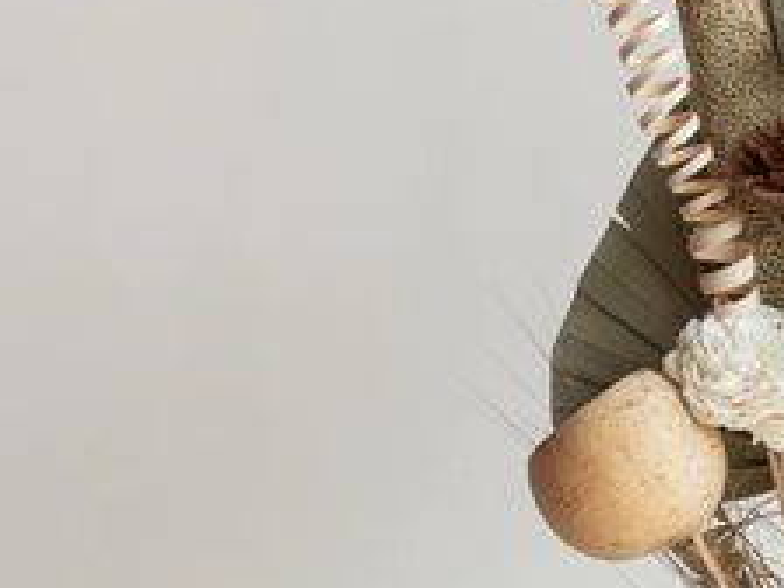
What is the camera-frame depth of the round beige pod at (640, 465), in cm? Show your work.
Edges: (558, 539), (698, 422)
True size parallel to the image plane ~ 5.7 cm
Size in the image = sqrt((698 - 558)**2 + (539 - 422)**2) = 182 px
Focal length ~ 4450 px
Distance = focal length * true size / size in the image = 4450 * 5.7 / 182 = 139.4 cm
